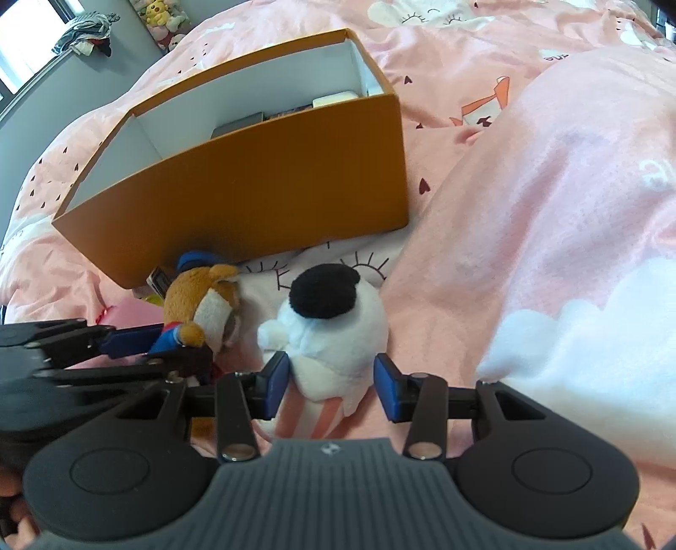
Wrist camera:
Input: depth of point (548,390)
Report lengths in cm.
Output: 11.1 cm.
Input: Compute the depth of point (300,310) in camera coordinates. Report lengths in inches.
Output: 5.5 in.
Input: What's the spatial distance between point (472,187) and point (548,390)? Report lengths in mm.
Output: 142 mm.
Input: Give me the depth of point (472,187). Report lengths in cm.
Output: 19.7 cm.
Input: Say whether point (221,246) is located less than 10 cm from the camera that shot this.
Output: No.
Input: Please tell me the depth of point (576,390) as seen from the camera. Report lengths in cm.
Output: 9.6 cm.
